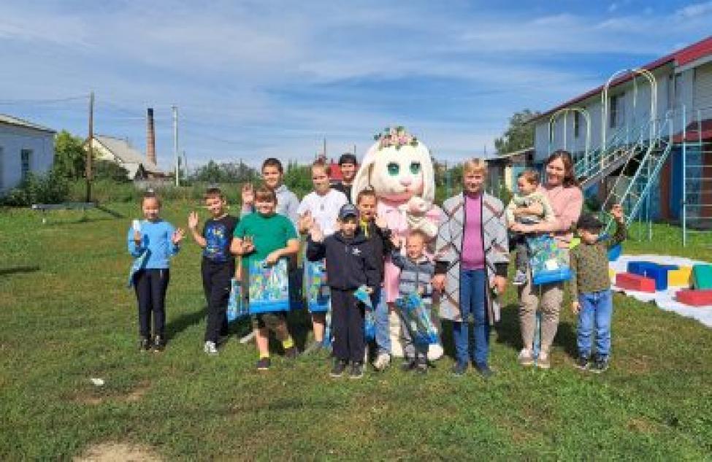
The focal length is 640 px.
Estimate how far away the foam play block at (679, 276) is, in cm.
905.5
